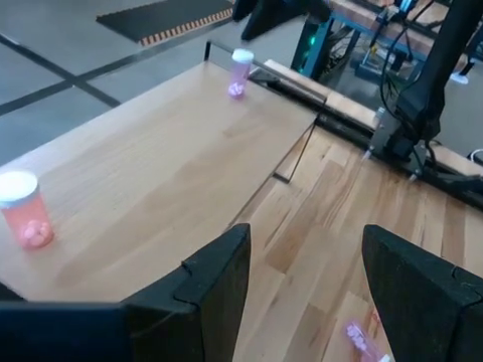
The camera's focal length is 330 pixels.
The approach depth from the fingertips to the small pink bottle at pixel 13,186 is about 10.4 centimeters.
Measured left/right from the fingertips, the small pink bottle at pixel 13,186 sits 19.0 centimeters left.
